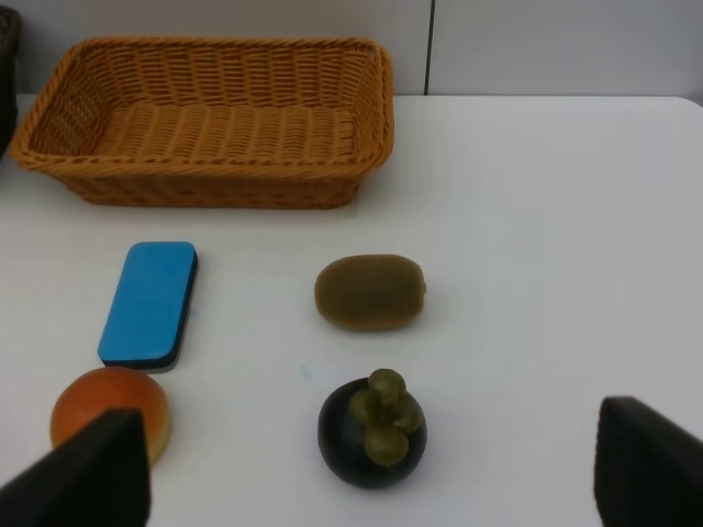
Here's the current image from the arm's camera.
mangosteen pixel = (370, 433)
range to the kiwi (mm) = 453
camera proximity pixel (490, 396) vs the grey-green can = Not in the image.
